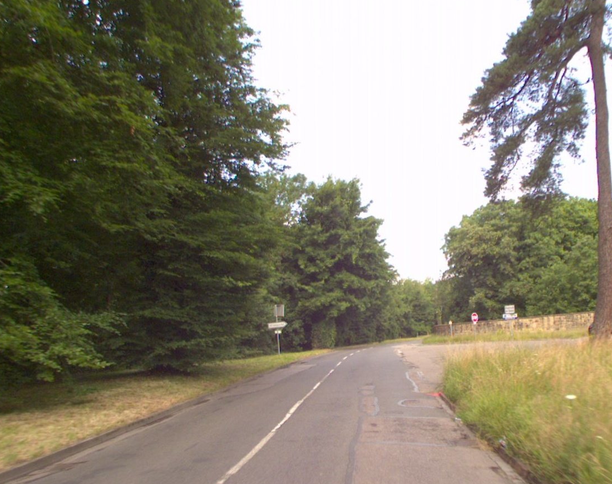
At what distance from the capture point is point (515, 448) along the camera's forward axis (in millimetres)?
5986

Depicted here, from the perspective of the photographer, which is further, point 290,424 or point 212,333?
point 212,333

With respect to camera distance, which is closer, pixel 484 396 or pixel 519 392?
pixel 519 392

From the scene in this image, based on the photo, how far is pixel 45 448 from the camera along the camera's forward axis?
27.9ft

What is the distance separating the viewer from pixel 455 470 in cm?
555

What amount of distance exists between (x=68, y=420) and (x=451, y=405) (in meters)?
7.65

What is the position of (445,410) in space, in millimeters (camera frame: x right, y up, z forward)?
(2777, -3253, 10061)

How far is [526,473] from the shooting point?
5.29 metres

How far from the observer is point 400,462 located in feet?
19.6

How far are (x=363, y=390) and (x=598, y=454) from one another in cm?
1007

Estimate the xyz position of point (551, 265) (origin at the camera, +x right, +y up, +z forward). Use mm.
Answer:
(30708, -2761, 65038)

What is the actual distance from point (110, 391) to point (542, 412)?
1238 cm

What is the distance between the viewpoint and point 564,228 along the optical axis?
242ft

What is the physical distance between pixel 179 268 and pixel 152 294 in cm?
279

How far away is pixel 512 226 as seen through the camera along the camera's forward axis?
73.2 m

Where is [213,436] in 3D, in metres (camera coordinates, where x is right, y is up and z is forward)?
(-1.49, -3.15, 8.66)

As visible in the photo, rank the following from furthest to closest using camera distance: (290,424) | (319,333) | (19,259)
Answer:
(319,333), (19,259), (290,424)

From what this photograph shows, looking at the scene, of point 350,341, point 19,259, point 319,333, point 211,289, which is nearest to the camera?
point 19,259

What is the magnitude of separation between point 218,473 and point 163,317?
14.1 metres

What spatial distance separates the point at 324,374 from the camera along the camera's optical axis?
19.6 meters

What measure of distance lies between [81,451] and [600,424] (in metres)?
7.92

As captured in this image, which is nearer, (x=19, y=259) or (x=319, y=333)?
(x=19, y=259)

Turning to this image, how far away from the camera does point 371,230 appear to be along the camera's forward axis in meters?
56.6
